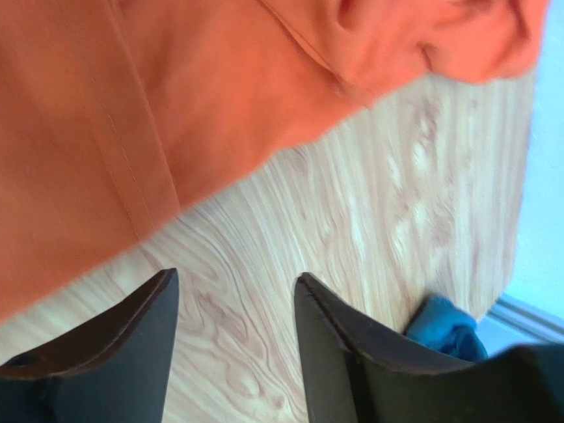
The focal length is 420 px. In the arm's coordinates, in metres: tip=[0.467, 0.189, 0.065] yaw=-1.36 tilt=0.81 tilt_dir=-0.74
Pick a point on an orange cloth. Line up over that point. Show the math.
Orange cloth: pixel (14, 166)
Spot straight below the gripper: (173, 241)
Gap right in the picture ~ -0.057 m
Gap up in the picture ~ 0.049 m
Picture right, in the arm's axes = (cos(yaw), sin(yaw)) = (cos(-1.36), sin(-1.36)) = (0.209, -0.978)
Picture up, in the arm's axes = (-sin(yaw), cos(yaw)) = (0.978, 0.209)
Move = gap right * picture right + gap up * picture up = -0.057 * (0.209, -0.978) + 0.049 * (0.978, 0.209) = (0.036, 0.066) m
Goal = tip + move = (0.467, 0.189) + (0.036, 0.066) = (0.503, 0.255) m
Distance to move = sqrt(0.036**2 + 0.066**2) = 0.075 m
Lined up before moving (within 0.02 m)? 0.075 >= 0.02, so no
